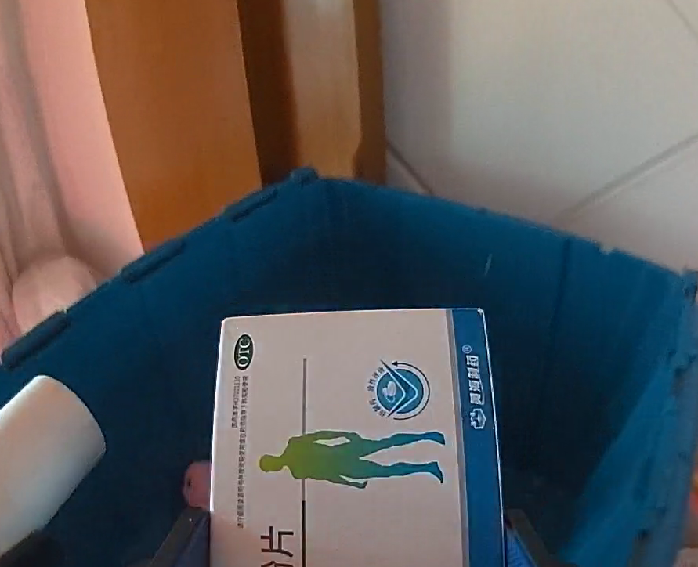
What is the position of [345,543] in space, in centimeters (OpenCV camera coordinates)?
(-0.1, 5.9, 9.9)

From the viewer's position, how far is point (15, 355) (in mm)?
278

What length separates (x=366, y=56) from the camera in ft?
1.635

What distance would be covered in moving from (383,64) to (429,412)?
540 mm

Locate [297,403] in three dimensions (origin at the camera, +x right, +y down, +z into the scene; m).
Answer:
(-0.013, 0.030, 0.120)

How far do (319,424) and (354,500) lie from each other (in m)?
0.021

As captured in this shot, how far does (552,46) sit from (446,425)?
0.487 meters

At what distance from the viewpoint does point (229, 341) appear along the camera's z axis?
131 millimetres

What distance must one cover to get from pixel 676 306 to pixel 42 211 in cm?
138.3

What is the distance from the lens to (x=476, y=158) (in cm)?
56.2

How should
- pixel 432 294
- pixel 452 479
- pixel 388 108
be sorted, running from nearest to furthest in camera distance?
pixel 452 479, pixel 432 294, pixel 388 108

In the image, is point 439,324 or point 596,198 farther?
point 596,198

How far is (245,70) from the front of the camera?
528 mm

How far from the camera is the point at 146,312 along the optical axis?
37.2 cm

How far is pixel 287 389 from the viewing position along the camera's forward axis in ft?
0.400

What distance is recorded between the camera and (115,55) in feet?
1.864

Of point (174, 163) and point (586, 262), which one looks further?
point (174, 163)

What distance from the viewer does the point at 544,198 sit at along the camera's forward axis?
539 millimetres

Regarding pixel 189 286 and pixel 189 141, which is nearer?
pixel 189 286

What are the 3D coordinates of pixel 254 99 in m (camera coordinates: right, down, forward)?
(-0.112, -0.226, 0.547)

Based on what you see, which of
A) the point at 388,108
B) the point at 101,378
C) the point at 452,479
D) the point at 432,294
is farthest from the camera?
the point at 388,108

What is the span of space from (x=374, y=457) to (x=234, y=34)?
51.6 centimetres

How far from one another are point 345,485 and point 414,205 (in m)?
0.346
